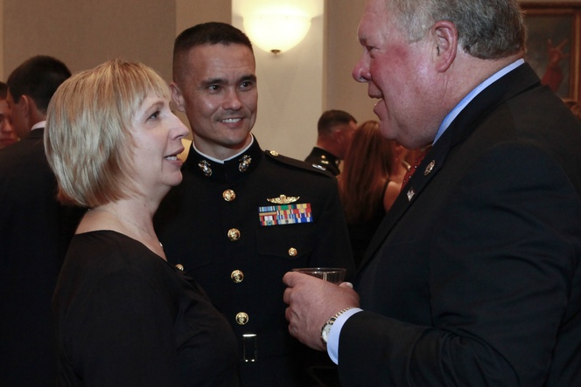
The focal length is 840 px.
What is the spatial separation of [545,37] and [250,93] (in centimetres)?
554

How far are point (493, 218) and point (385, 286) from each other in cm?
30

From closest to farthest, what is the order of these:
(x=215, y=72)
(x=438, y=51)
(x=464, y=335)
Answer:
(x=464, y=335)
(x=438, y=51)
(x=215, y=72)

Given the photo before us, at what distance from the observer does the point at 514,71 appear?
1.57 metres

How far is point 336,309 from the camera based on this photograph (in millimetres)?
1529

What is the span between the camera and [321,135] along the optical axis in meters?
6.39

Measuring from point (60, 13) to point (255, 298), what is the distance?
239 inches

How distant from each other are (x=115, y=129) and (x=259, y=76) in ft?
17.5

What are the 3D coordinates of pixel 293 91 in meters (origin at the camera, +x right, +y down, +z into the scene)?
(0.03, -0.85, 7.03)

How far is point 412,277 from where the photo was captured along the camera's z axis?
4.84ft

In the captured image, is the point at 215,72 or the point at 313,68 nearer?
the point at 215,72

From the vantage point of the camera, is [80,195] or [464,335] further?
[80,195]

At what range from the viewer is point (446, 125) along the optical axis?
63.1 inches

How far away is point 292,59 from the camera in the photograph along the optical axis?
23.1 ft

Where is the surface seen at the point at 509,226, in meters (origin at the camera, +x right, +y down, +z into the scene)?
(0.33, 0.05, 1.28)

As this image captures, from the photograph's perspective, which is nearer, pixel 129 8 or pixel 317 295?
pixel 317 295

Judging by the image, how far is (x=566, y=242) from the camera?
1270 mm

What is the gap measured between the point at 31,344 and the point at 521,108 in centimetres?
235

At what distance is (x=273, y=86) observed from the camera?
702 centimetres

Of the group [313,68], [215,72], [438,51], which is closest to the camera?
[438,51]

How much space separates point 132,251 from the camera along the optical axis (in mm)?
1630

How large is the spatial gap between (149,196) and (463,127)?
69cm

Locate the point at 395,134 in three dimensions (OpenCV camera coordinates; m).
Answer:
(0.21, -0.12, 1.66)
